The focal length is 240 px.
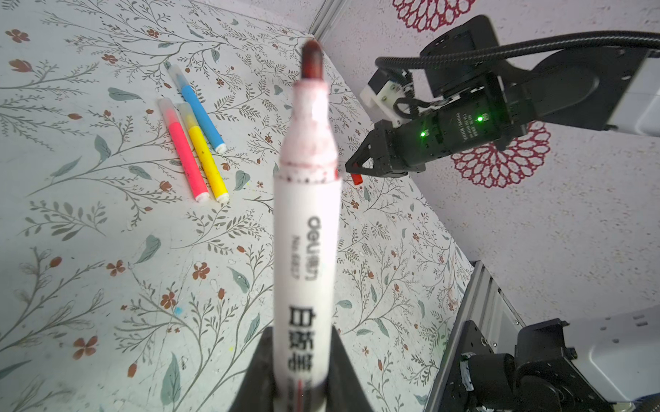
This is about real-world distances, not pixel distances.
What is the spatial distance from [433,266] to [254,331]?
388 mm

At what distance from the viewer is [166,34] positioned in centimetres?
33.8

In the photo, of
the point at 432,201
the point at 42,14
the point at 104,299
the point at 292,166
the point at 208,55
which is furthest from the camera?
the point at 432,201

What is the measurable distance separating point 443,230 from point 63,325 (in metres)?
0.646

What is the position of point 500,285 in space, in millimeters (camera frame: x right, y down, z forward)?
(409, 179, 653)

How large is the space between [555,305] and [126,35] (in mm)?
920

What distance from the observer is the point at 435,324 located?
43.3 cm

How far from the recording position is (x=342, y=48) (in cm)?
71.1

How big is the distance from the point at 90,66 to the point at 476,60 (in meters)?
0.416

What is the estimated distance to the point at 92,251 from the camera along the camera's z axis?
182 millimetres

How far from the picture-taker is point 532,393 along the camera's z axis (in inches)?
12.87

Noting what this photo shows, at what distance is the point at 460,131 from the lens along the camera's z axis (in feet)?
0.954

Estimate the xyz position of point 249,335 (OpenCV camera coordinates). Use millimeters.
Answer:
(-80, 119, 235)

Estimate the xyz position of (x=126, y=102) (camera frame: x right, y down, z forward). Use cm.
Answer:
(-23.4, -11.2, 25.3)

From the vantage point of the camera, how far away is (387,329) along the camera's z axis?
1.170ft

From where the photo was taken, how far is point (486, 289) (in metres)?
0.605

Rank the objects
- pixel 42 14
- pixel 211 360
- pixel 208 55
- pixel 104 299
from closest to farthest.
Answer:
1. pixel 104 299
2. pixel 211 360
3. pixel 42 14
4. pixel 208 55

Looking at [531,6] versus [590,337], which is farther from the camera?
[531,6]

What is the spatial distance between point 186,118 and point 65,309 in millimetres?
216

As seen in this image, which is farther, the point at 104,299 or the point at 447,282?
the point at 447,282

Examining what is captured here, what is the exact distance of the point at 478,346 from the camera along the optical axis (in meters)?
0.463

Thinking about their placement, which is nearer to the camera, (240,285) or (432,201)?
(240,285)

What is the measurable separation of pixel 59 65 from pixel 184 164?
0.159m
